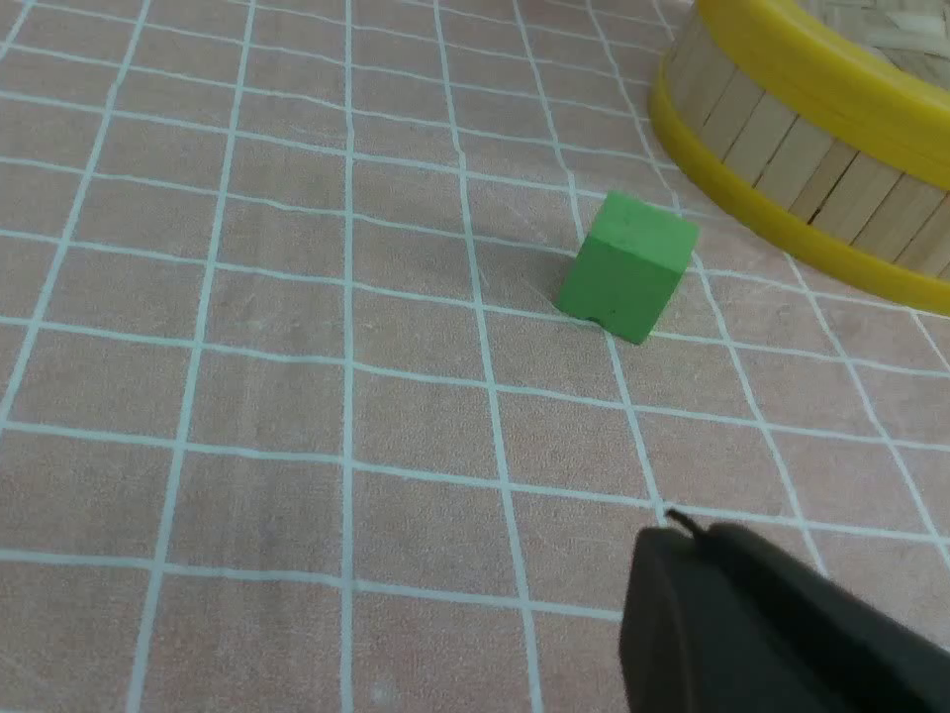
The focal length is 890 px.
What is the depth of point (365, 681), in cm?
21.4
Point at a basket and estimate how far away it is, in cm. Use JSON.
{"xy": [813, 167], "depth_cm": 36.5}
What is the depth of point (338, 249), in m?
0.326
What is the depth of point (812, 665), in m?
0.087
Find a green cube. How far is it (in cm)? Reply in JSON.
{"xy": [627, 266], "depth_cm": 30.6}
